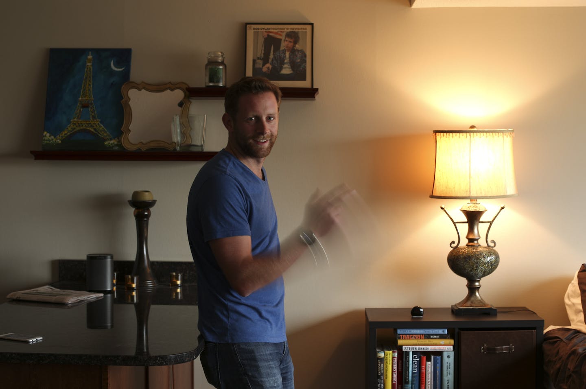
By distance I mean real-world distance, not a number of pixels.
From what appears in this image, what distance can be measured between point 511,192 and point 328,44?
3.64 ft

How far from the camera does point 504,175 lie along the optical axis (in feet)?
8.86

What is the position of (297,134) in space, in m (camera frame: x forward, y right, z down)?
(2.99, 0.02, -0.30)

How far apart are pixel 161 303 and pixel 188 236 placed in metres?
0.83

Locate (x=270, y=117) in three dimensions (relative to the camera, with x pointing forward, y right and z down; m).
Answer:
(1.88, -0.07, -0.24)

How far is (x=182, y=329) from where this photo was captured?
2.05 meters

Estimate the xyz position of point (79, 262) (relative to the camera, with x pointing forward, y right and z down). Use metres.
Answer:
(3.04, -1.07, 0.34)

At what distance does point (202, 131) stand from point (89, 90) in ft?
2.07

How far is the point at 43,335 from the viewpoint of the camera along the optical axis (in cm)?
194

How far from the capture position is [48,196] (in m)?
3.07

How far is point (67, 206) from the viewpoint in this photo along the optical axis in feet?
10.1

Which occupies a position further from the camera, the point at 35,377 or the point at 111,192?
the point at 111,192

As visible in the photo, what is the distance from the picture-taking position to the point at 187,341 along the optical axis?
1893mm

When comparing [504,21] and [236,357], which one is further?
[504,21]

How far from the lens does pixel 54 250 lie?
121 inches

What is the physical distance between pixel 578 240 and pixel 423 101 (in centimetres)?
101

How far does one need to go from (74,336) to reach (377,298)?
153 cm

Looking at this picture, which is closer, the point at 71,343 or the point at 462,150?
the point at 71,343

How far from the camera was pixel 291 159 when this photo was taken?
300cm

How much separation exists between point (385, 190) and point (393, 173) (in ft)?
0.31

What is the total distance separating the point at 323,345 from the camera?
301cm
